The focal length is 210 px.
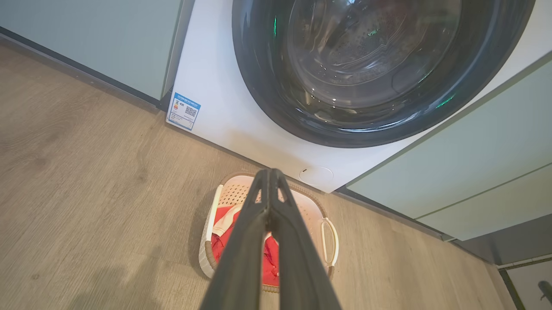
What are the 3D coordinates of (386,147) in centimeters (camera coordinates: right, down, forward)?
(30.7, -0.6, 57.3)

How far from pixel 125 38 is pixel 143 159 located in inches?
11.13

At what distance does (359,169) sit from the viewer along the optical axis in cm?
66.1

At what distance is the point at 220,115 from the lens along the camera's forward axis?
21.89 inches

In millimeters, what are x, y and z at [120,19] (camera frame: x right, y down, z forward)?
(-307, -262, 408)

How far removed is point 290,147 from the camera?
0.616m

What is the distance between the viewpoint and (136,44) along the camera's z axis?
0.446m

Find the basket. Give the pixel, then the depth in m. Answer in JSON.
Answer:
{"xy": [329, 234], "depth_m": 0.523}

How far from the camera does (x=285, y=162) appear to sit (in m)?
0.672

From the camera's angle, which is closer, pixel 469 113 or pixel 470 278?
pixel 469 113

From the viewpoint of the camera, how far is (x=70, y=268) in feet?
1.176

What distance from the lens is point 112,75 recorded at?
0.519 m

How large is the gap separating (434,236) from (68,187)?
1467mm

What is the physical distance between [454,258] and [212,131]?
1354mm

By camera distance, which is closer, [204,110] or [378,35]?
[378,35]

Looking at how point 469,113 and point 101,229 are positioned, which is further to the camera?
point 469,113

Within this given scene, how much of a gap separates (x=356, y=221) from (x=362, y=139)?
45.9cm

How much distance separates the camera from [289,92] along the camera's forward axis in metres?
0.458
